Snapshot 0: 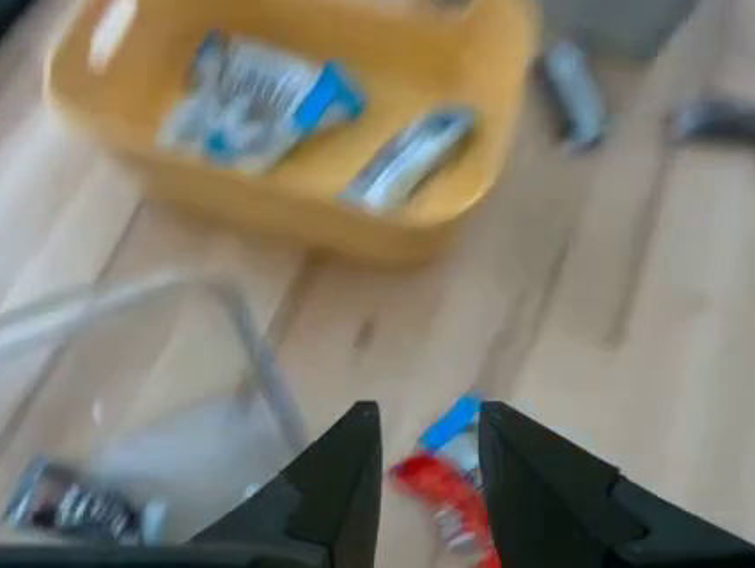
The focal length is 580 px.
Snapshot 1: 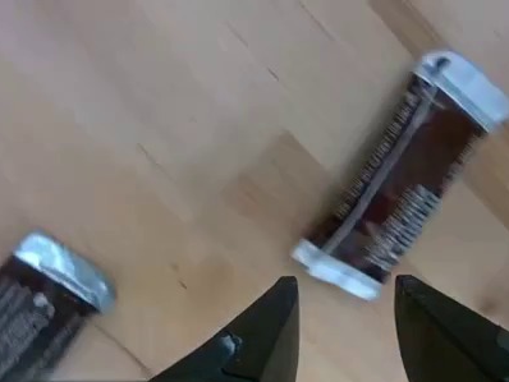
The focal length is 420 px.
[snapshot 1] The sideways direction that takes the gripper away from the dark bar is left.
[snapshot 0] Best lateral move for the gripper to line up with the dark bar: left.
